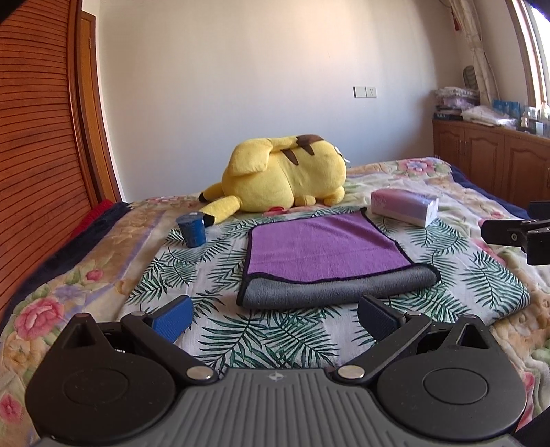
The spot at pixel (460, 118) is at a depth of 128.6 centimeters.
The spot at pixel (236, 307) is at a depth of 35.4 centimeters.
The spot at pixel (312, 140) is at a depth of 74.0 centimeters.
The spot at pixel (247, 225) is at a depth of 63.6 centimeters.
